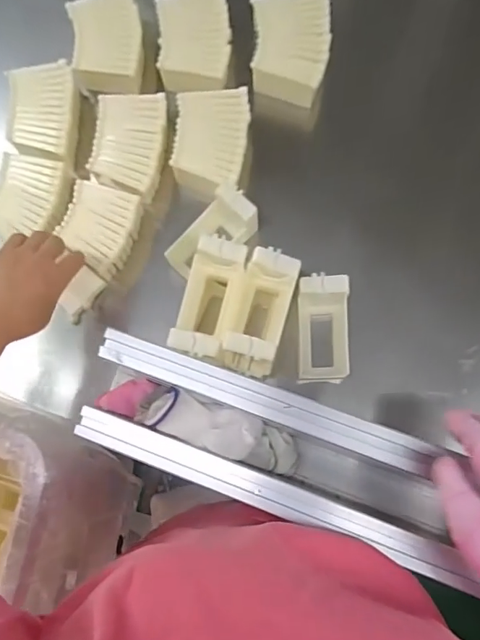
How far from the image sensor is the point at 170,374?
418 mm

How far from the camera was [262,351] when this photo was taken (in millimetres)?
445

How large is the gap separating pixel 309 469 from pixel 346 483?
4.9 cm

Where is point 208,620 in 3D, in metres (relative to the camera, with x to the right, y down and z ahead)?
(-0.016, 0.155, 0.218)

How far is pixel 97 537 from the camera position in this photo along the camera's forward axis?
47.1cm

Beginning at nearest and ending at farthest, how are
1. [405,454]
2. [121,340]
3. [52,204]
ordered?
[405,454]
[121,340]
[52,204]

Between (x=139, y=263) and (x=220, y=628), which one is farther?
(x=139, y=263)

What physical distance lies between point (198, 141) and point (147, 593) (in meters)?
0.49

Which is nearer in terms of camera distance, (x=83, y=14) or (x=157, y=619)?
(x=157, y=619)

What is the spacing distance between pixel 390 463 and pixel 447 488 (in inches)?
2.50

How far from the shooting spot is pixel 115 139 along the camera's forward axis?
0.59 meters

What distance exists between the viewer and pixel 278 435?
1.503 feet

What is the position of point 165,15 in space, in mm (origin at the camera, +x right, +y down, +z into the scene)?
(-92, -345, 630)

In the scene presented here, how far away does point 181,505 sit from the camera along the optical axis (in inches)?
21.52

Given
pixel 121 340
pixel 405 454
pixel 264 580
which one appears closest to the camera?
pixel 264 580

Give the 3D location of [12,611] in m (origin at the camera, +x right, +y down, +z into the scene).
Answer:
(-0.112, 0.143, 0.202)

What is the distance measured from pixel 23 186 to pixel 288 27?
350 mm

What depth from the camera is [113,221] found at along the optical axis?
1.866ft

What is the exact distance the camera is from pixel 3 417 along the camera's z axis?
407 millimetres

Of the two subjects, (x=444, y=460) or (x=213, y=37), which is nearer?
(x=444, y=460)

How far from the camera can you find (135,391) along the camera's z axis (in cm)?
46.7

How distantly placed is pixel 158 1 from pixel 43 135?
8.15 inches

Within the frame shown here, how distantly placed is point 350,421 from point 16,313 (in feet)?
1.02
